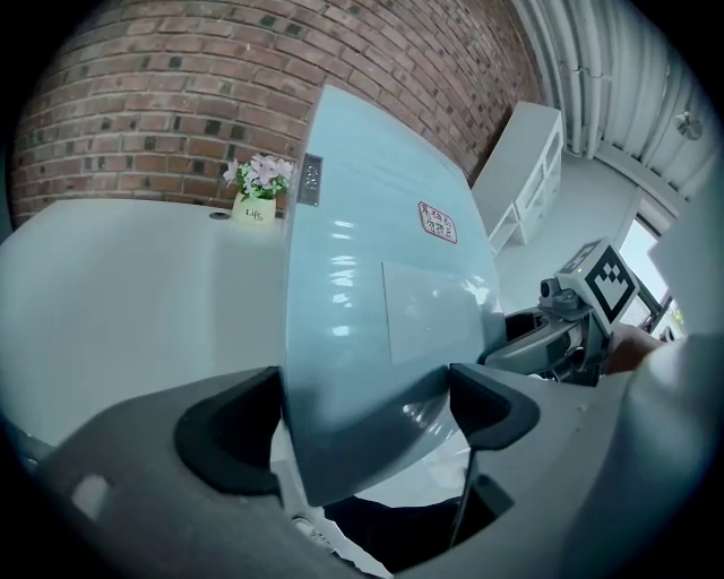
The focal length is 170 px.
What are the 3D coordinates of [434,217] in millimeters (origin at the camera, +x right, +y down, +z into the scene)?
(52, -51, 115)

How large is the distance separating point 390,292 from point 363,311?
0.75 inches

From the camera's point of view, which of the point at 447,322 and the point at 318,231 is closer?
the point at 318,231

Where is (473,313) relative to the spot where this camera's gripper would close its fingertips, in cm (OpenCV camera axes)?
(7.6, -3.2, 0.8)

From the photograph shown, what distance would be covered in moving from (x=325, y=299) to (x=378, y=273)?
0.100 ft

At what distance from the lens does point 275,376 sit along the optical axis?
0.073 meters

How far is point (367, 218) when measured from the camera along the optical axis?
0.089 metres

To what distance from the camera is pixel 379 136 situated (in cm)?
10.9

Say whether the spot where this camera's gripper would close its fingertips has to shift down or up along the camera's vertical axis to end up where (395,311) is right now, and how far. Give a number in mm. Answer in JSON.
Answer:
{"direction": "up", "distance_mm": 41}

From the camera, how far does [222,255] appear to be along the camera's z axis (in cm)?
27.5

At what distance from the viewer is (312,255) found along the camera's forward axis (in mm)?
71

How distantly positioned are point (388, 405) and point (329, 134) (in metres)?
0.165

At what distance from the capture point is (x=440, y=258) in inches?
4.32

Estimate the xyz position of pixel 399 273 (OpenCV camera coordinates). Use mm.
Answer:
(20, -7, 93)

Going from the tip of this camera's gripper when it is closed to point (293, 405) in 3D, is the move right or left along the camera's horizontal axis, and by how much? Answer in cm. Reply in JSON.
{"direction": "left", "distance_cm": 3.5}

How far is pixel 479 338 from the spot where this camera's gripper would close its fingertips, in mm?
84

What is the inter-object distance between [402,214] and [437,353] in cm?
8.9

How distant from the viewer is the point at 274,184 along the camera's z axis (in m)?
0.351

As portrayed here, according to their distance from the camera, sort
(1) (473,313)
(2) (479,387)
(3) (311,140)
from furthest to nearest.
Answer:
(1) (473,313) → (3) (311,140) → (2) (479,387)

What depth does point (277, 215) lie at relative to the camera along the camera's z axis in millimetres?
526

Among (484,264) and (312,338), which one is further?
(484,264)

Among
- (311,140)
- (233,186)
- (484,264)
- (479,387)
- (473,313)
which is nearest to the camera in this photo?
(479,387)

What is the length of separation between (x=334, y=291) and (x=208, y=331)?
0.705 feet

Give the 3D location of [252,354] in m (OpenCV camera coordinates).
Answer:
(-0.136, 0.084, 0.179)

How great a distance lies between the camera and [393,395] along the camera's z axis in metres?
0.076

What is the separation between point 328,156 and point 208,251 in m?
0.334

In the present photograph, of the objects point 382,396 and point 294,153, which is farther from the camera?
point 294,153
